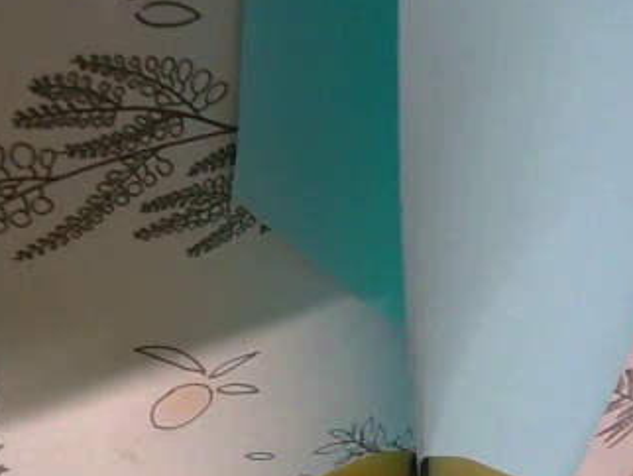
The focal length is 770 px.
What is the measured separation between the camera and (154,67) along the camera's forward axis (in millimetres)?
77

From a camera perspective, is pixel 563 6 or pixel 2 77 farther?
pixel 563 6

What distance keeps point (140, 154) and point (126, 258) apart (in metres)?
0.013

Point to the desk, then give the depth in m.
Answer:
(6,333), 0.086 m

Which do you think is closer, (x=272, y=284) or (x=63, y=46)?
(x=63, y=46)

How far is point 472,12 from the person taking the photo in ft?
0.286

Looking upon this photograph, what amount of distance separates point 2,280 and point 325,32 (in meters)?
0.042

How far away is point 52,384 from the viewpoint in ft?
0.304

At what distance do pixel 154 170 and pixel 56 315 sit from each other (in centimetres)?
2.0

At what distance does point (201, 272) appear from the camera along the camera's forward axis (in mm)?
95

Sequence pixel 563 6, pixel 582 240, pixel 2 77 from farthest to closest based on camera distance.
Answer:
1. pixel 582 240
2. pixel 563 6
3. pixel 2 77

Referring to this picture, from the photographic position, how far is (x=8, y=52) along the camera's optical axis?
70 mm

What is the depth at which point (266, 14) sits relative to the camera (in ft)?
0.259

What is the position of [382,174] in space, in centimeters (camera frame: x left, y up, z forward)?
(-0.8, 0.8, 9.3)

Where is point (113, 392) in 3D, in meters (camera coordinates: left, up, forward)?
(0.025, -0.019, 0.098)

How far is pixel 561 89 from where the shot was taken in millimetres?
102

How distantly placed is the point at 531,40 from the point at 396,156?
2.3 cm

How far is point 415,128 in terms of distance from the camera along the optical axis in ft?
0.300
